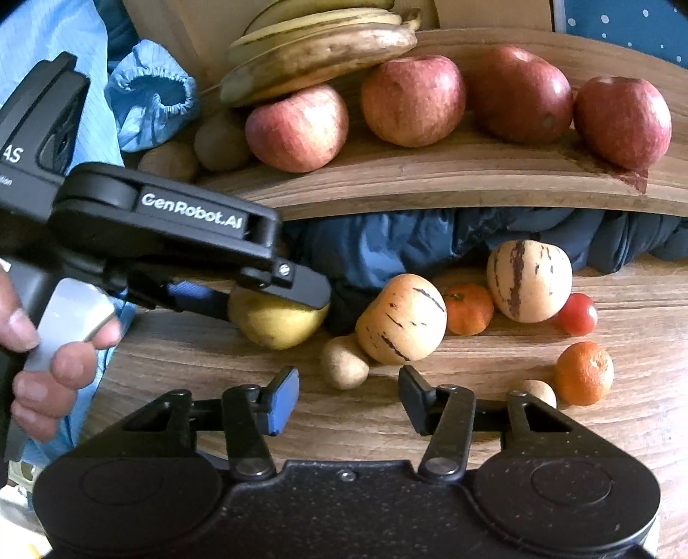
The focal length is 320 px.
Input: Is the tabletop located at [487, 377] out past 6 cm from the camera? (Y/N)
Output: Y
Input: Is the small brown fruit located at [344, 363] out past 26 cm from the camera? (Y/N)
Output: N
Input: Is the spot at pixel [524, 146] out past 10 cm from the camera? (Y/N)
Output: Y
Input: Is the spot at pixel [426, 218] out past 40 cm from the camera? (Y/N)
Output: N
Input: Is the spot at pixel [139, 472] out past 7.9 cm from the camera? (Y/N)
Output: N
